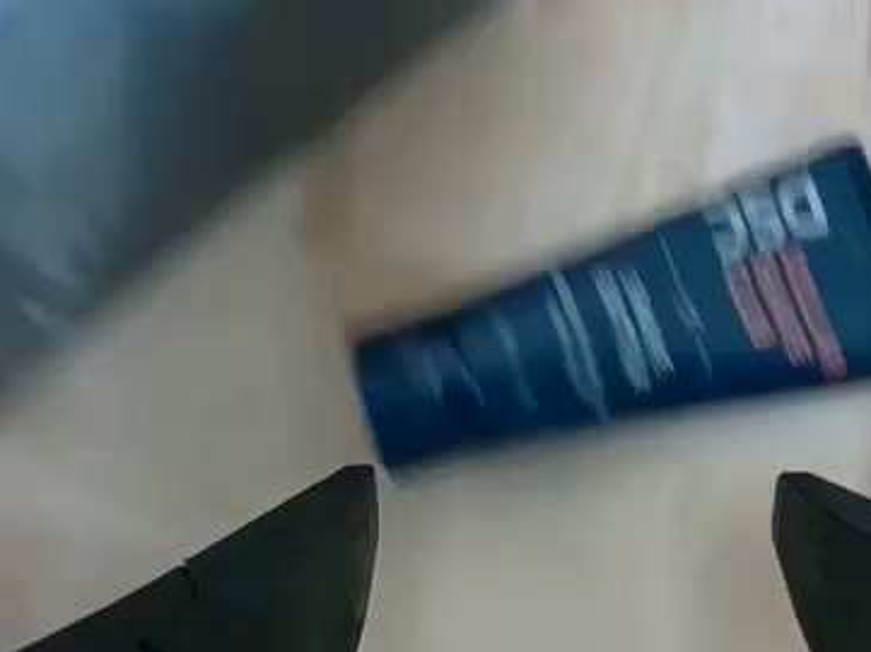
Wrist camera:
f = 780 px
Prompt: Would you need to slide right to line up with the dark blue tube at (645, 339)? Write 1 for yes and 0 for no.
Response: 1

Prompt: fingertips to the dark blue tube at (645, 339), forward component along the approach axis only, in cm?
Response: Around 3.7 centimeters forward.

